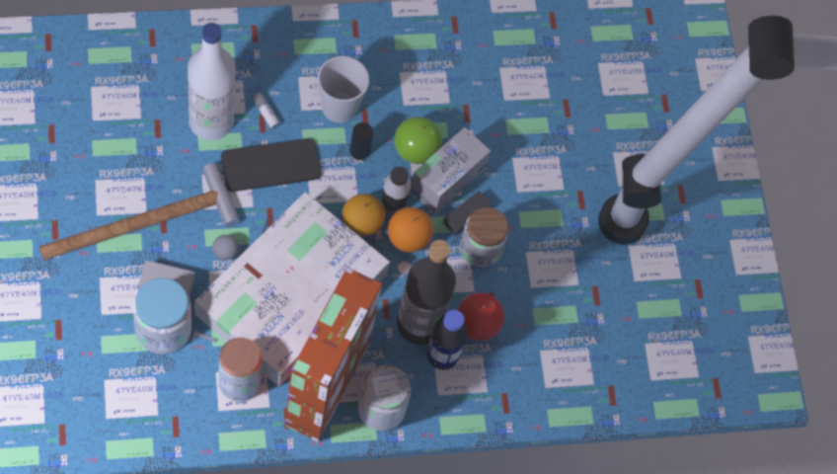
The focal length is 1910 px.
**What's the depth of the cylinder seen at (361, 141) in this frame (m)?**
about 3.19 meters

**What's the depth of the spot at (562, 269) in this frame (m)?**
about 3.21 meters

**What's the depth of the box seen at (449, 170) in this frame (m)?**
about 3.18 meters

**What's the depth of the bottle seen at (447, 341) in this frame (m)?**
about 3.01 meters

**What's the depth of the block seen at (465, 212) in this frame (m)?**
about 3.21 meters

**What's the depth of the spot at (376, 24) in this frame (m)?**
about 3.37 meters

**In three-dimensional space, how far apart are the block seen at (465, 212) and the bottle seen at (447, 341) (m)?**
about 0.29 meters

